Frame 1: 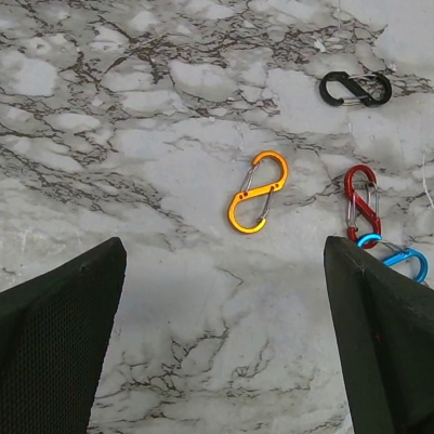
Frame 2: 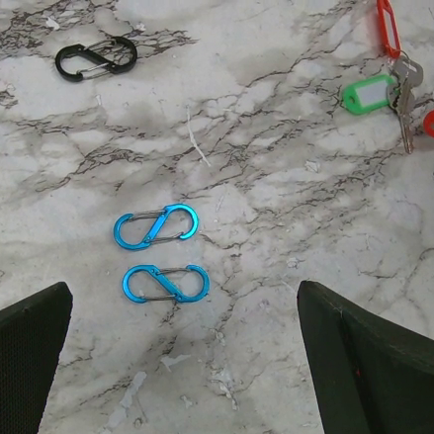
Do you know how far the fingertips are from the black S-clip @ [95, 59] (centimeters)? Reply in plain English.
17.3 centimeters.

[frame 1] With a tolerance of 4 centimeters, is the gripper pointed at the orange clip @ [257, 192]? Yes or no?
No.

